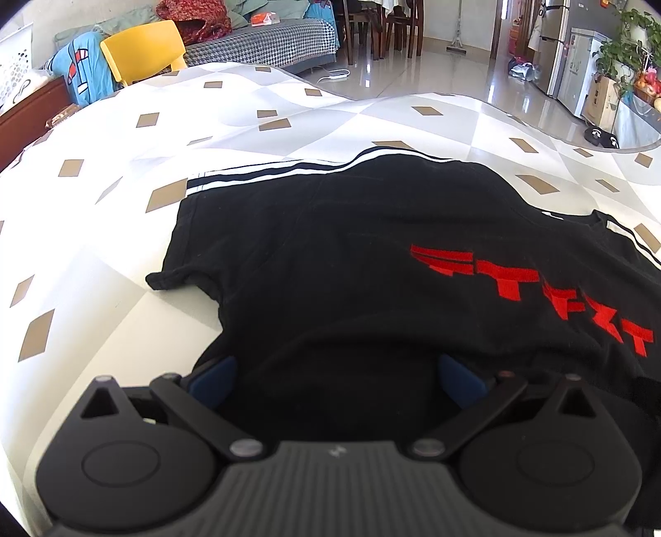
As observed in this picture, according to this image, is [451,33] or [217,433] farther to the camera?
[451,33]

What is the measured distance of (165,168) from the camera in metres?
0.308

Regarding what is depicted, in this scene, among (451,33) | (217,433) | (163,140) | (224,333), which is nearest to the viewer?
(217,433)

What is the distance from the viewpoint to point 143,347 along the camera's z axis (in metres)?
0.162

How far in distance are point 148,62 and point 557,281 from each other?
1.008m

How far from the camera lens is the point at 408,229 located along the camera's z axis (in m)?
0.194

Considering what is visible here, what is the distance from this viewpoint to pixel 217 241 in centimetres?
20.2

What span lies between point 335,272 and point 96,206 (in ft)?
1.181

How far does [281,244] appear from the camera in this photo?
0.623 feet

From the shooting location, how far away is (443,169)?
224 mm

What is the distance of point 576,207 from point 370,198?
9.35 inches

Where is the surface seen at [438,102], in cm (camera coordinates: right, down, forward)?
(19.1, -34.4, 48.7)

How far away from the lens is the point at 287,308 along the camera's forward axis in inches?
6.17

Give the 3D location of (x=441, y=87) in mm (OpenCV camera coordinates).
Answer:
(664, -1257, 1588)

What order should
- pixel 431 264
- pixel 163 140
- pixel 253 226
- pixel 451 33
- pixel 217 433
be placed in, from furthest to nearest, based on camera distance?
pixel 451 33 > pixel 163 140 > pixel 253 226 > pixel 431 264 > pixel 217 433

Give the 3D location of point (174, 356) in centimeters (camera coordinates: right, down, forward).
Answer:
(-9.5, 4.2, 15.9)

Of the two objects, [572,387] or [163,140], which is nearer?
[572,387]

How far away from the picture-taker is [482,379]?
97 millimetres

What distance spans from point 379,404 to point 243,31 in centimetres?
165.0

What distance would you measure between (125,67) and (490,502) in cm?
96.6

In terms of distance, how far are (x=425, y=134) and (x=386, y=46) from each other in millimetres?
2600

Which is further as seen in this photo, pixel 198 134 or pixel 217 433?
pixel 198 134

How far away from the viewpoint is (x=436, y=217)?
198mm
